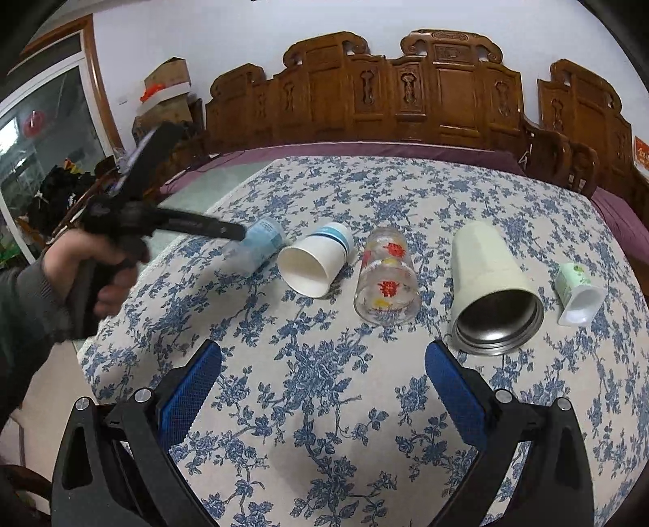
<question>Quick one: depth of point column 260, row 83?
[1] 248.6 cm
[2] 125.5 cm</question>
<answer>2</answer>
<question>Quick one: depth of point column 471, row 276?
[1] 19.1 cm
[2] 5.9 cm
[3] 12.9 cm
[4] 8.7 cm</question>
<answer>1</answer>
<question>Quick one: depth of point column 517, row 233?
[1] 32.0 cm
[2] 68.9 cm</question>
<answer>1</answer>
